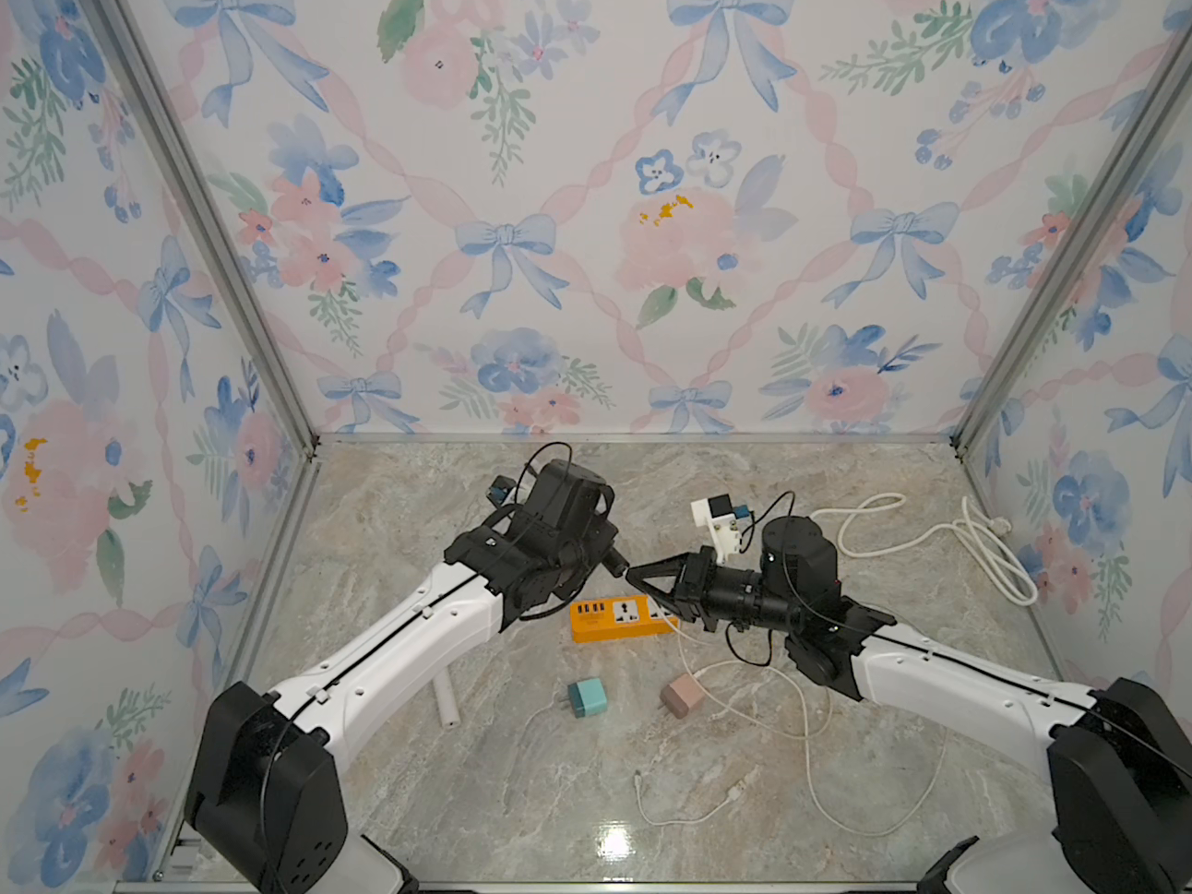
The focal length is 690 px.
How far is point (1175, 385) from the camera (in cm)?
82.1
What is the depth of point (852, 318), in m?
1.079
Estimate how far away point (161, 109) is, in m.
0.817
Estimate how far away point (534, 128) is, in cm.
87.2
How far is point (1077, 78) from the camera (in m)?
0.819
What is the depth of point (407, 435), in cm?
126.5
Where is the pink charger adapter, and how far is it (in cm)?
(679, 697), 90.6 cm
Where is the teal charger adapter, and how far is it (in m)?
(588, 697), 0.904 m
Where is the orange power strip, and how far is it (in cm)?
(625, 618), 97.3 cm
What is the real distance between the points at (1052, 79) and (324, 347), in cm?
105.5
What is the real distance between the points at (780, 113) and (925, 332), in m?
0.440
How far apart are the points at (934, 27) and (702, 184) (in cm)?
30.1
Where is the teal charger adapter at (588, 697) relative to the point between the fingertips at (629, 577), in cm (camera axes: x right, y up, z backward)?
-4.9, -16.8, -11.3
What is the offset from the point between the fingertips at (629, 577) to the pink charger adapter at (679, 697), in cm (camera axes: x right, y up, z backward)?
7.1, -17.0, -11.5
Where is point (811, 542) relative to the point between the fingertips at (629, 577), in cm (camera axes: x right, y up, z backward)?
16.3, 4.6, 14.5
